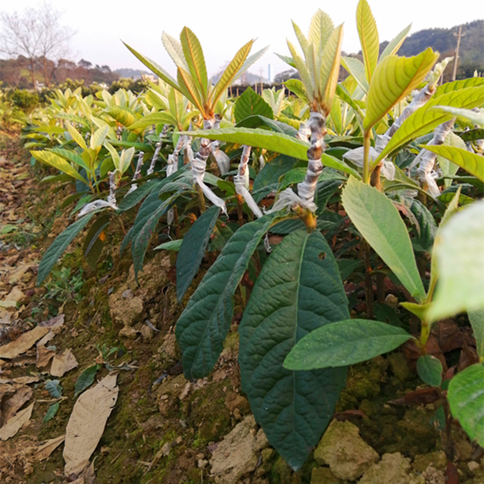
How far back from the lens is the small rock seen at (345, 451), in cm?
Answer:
Around 52.6 centimetres.
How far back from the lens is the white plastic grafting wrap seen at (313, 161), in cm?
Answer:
Around 48.1 centimetres.
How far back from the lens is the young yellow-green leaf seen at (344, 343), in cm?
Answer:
Around 42.8 centimetres.
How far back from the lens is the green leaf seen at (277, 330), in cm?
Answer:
Around 47.0 centimetres.
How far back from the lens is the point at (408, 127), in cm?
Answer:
Around 48.0 centimetres.
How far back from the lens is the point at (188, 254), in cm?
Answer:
Around 64.1 centimetres.
